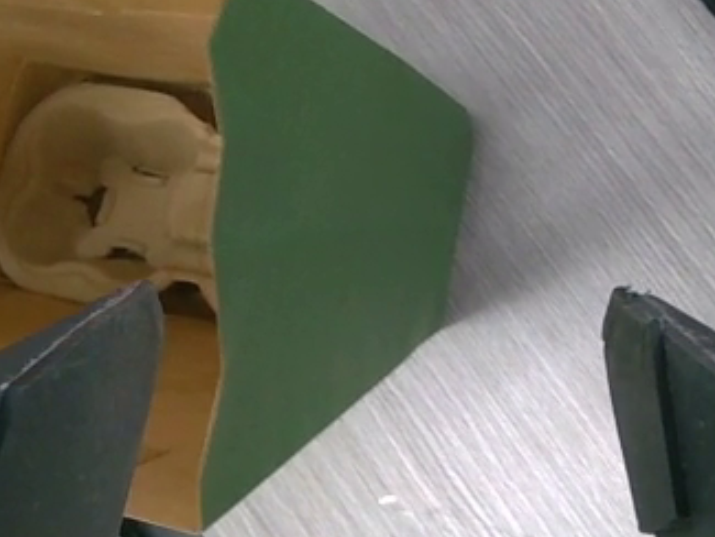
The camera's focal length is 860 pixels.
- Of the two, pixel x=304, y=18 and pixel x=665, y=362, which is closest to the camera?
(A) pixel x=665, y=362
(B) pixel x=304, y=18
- A
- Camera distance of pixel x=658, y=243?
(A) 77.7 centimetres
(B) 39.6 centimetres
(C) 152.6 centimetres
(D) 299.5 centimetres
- B
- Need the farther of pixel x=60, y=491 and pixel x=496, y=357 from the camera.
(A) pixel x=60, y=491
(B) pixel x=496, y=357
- B
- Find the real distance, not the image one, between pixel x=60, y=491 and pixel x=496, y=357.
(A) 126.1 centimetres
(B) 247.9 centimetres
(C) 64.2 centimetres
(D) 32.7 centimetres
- D
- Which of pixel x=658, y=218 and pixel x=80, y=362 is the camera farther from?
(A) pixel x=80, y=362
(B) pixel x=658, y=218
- B
